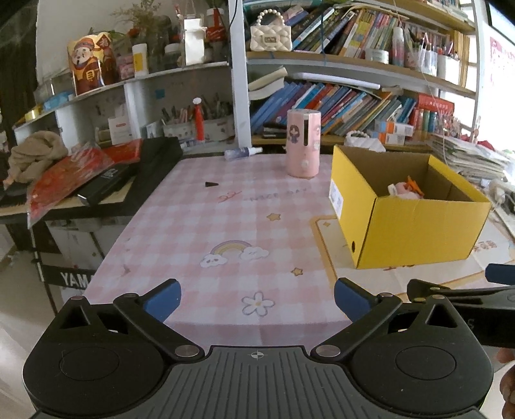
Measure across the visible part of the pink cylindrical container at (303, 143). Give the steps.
Physical size: about 8.3 cm
Edge pixels: (285, 143), (320, 144)
Size in the image = sqrt((320 - 285)^2 + (144 - 143)^2) = 35 px
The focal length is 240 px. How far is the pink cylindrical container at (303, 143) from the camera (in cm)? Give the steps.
Depth = focal length * physical size / size in the image = 240 * 8.3 / 35 = 56.9 cm
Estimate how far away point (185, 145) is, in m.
0.807
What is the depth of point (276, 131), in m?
0.752
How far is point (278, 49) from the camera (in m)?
0.568
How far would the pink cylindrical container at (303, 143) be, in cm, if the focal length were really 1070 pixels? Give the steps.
Depth = focal length * physical size / size in the image = 1070 * 8.3 / 35 = 253.7 cm
